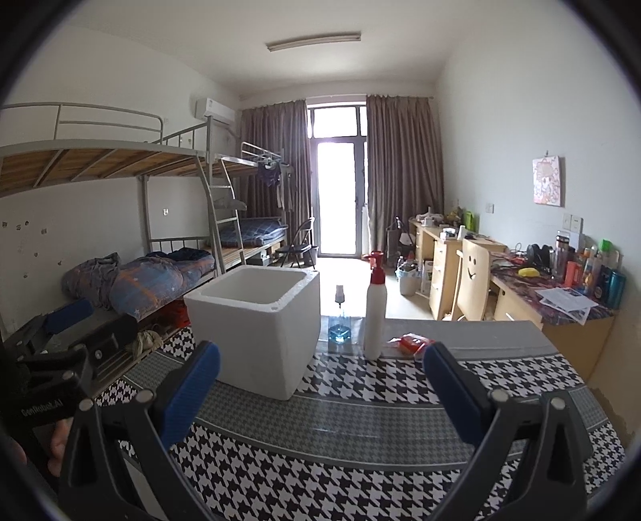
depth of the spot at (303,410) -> about 32.8 cm
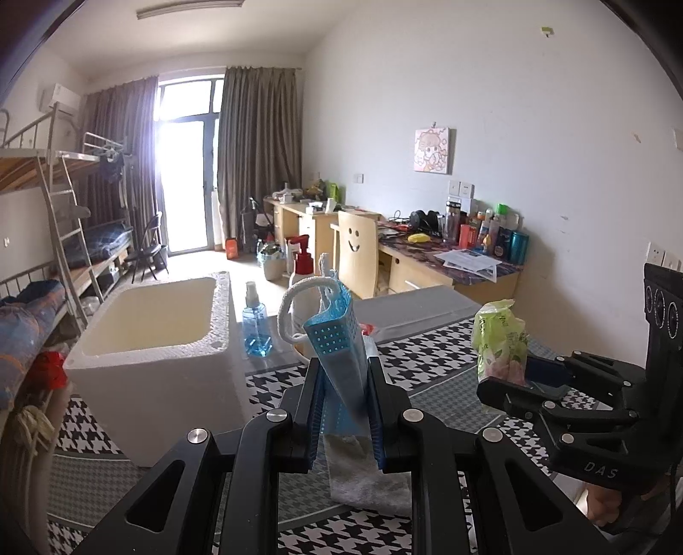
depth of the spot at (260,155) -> about 318.5 cm
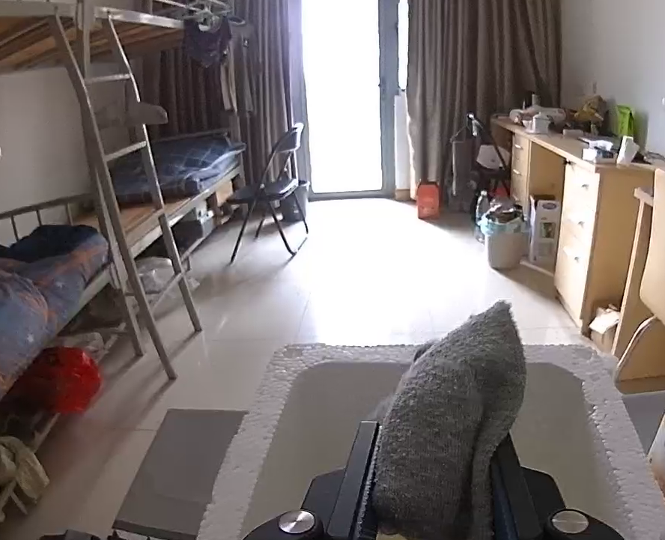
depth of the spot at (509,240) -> about 239.6 cm
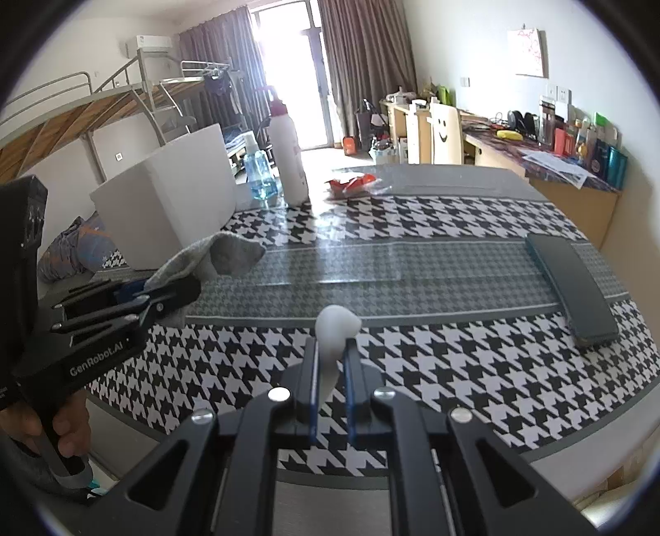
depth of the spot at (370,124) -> about 275.1 cm
